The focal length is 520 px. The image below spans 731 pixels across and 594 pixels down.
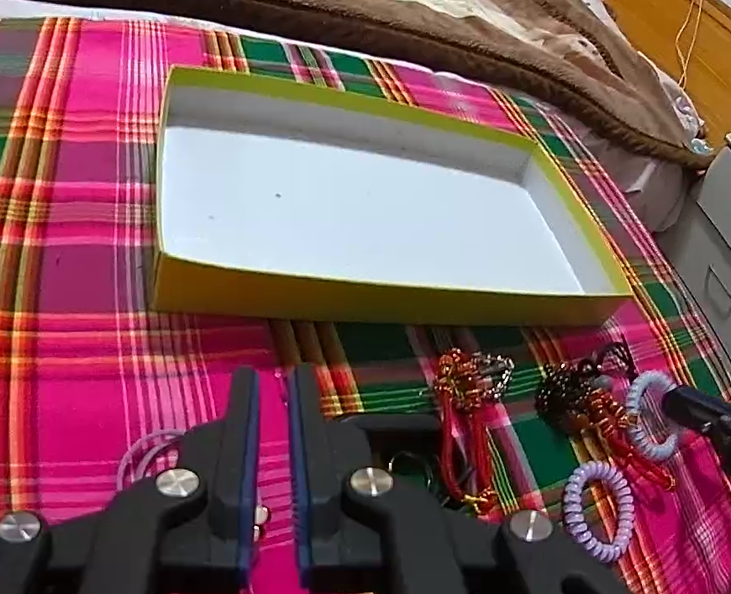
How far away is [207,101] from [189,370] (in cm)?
17.2

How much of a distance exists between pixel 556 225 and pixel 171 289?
28.1 centimetres

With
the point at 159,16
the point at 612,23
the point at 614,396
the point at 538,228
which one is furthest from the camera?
the point at 612,23

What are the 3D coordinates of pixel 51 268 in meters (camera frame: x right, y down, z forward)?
(-0.130, -0.010, 0.186)

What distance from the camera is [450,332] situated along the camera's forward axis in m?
0.261

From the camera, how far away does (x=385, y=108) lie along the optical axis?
0.323 metres

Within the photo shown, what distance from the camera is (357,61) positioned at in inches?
16.33

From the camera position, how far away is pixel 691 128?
1.102m

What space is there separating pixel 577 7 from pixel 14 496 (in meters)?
1.474

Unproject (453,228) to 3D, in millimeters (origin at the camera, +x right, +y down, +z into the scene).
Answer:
(55, -41, 315)

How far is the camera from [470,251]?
0.308 meters

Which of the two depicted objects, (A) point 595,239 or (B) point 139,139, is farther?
(A) point 595,239

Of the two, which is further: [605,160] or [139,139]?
[605,160]

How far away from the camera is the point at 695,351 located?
36.3cm

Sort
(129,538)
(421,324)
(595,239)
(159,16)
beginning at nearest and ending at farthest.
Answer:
1. (129,538)
2. (421,324)
3. (595,239)
4. (159,16)

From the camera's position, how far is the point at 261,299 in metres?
0.204

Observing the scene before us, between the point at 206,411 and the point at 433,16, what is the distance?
78.3 cm

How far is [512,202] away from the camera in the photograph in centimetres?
36.7

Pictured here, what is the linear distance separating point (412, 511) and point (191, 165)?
22.9cm

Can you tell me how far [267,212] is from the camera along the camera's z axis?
25.8 centimetres

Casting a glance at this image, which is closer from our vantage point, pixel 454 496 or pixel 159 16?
pixel 454 496

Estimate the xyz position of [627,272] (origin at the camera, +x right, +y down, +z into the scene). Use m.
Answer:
(0.214, -0.015, 0.382)

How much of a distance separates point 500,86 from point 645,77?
64.1 centimetres
